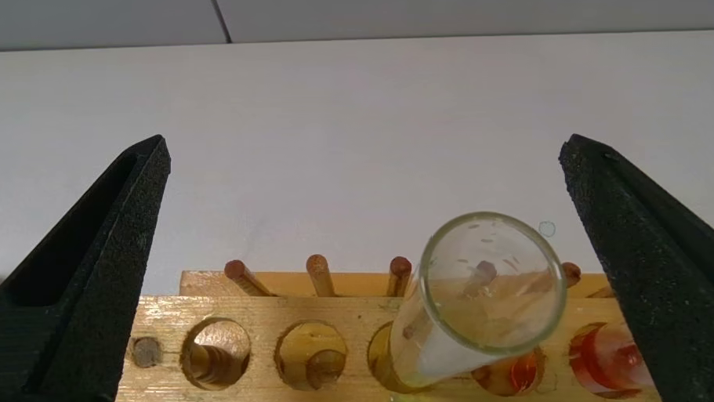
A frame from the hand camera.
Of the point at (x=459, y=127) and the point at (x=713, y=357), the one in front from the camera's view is the point at (x=713, y=357).
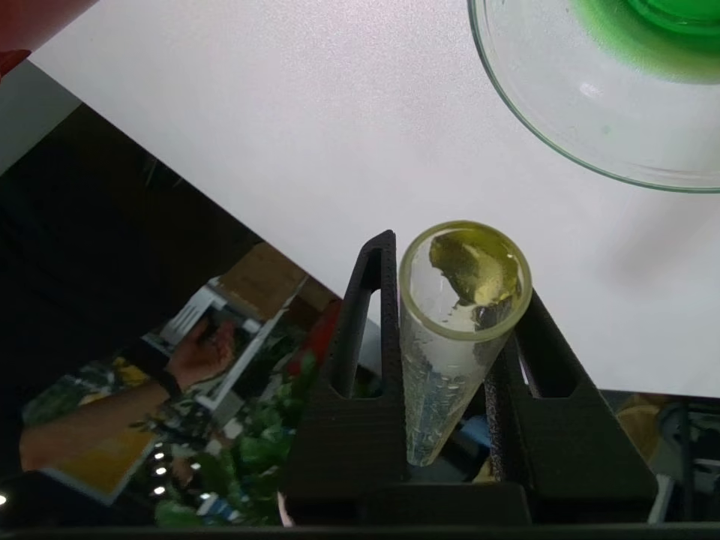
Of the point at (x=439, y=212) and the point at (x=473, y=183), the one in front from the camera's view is the point at (x=473, y=183).
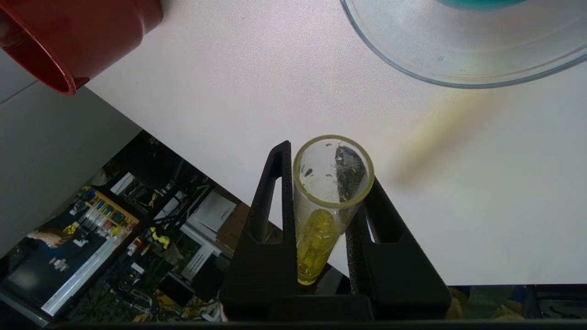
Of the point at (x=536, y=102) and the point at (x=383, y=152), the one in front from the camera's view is the point at (x=536, y=102).
